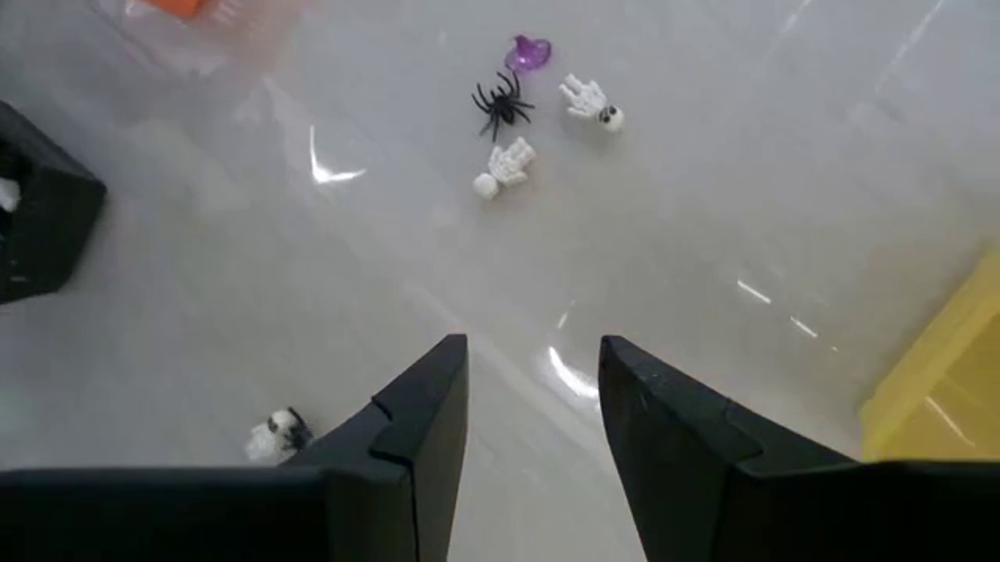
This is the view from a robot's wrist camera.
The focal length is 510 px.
- the spider at 503,106 side-to-side offset from the fingertips: left by 0.008 m
- the spider at 503,106 along-axis offset from the gripper tips: 0.175 m
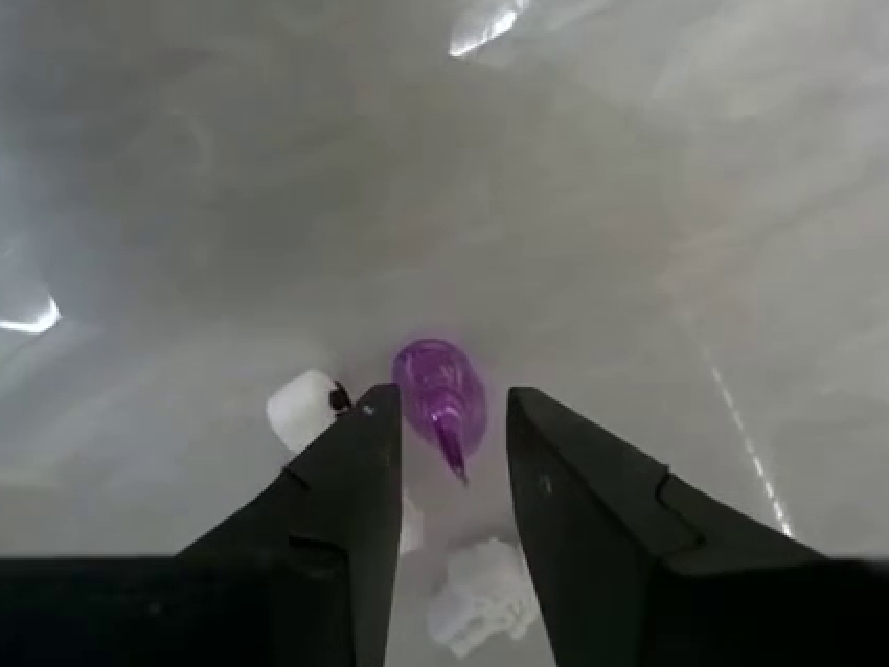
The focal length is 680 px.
- the purple trinket along-axis offset from the gripper tips: 0.012 m
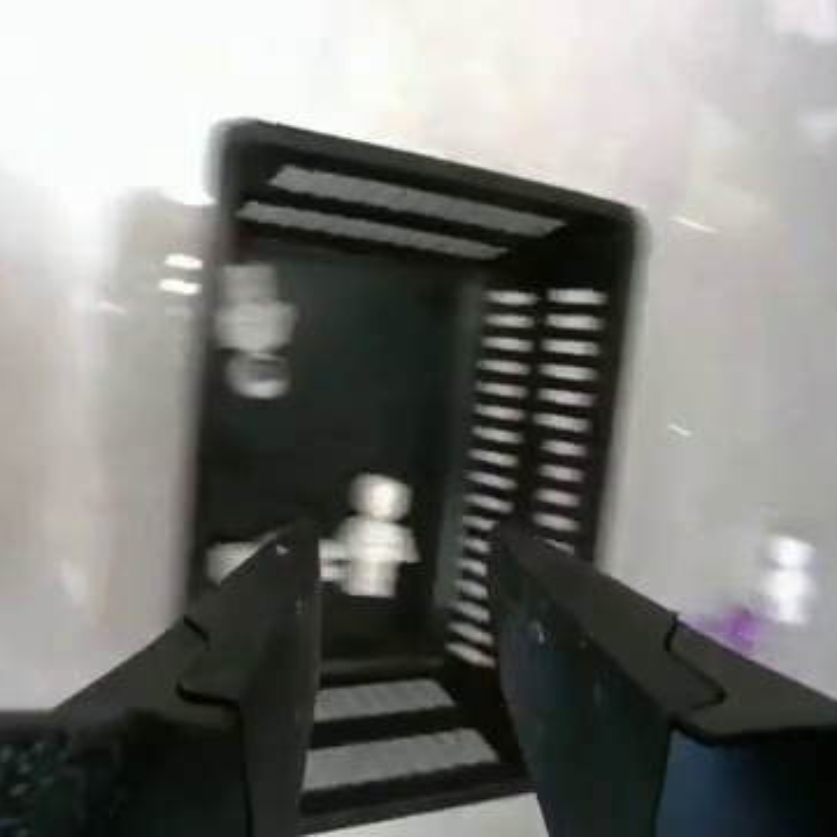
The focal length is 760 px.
- the black tray at 519,419 along-axis offset from the gripper tips: 0.111 m
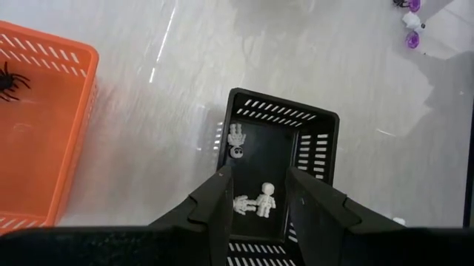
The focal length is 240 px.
- the orange tray at 44,126 along-axis offset from the gripper tips: 0.099 m
